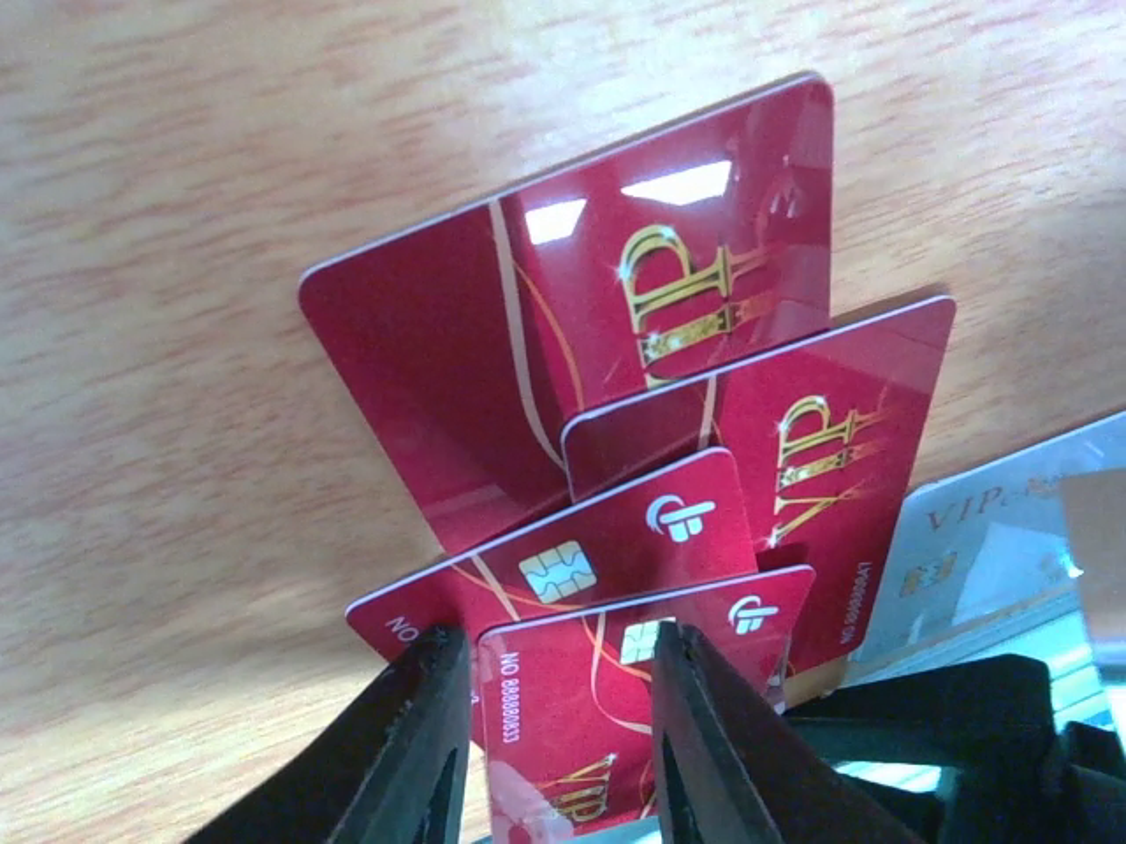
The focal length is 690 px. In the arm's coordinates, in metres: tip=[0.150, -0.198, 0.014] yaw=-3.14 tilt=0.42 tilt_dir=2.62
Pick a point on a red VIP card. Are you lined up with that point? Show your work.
Red VIP card: pixel (818, 417)
Going straight down, the gripper lands at: (552, 636)
Gap right in the image ≈ 0.038 m
Gap up in the image ≈ 0.029 m
Image right, in the arm's axes = (cos(yaw), sin(yaw)) = (cos(-3.14), sin(-3.14)) = (-1.000, -0.002)
Image up, in the arm's axes = (-sin(yaw), cos(yaw)) = (0.002, -1.000)
Move = gap right · image right + gap up · image up = 0.038 · (-1.000, -0.002) + 0.029 · (0.002, -1.000) = (-0.038, -0.029) m
Target = tip + move = (0.150, -0.198) + (-0.038, -0.029) = (0.112, -0.227) m
Distance to move = √((-0.038)² + (-0.029)²) = 0.048 m
Lined up (within 0.02 m)? 0.048 ≥ 0.02, so no
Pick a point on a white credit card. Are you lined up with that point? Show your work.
White credit card: pixel (979, 545)
Going straight down, the gripper lands at: (552, 636)
Gap right in the image ≈ 0.088 m
Gap up in the image ≈ -0.015 m (measured parallel to the ground, though from here the point appears above the landing spot)
Image right, in the arm's axes = (cos(yaw), sin(yaw)) = (cos(-3.14), sin(-3.14)) = (-1.000, -0.002)
Image up, in the arm's axes = (-sin(yaw), cos(yaw)) = (0.002, -1.000)
Move = gap right · image right + gap up · image up = 0.088 · (-1.000, -0.002) + (-0.015) · (0.002, -1.000) = (-0.088, 0.015) m
Target = tip + move = (0.150, -0.198) + (-0.088, 0.015) = (0.062, -0.183) m
Distance to move = √((-0.088)² + 0.015²) = 0.089 m
Lined up (within 0.02 m)? 0.089 ≥ 0.02, so no
